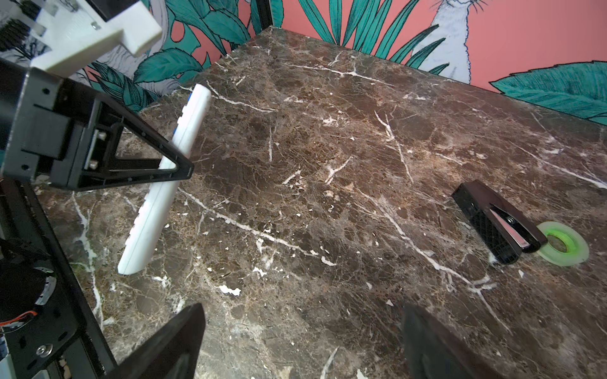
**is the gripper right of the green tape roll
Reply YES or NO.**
NO

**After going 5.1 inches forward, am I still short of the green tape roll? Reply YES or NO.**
YES

